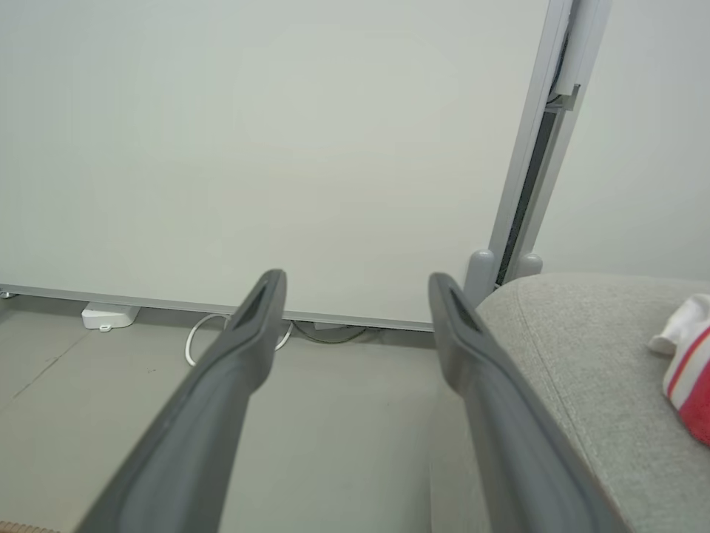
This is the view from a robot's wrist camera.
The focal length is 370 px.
Going straight from the pale wheeled panel near <223, 147> to pixel <433, 42> covers 33.4 cm.
From the lens, the pale wheeled panel near <223, 147> is about 55.2 cm away.
The front-to-back separation from pixel <459, 491> back to pixel <433, 42> is 19.0 cm.
In the comparison between pixel <604, 314> and pixel <641, 374>, the closer to the camera is pixel <641, 374>.
The vector from pixel <154, 295> to pixel <410, 280> has a length of 49.0 cm.
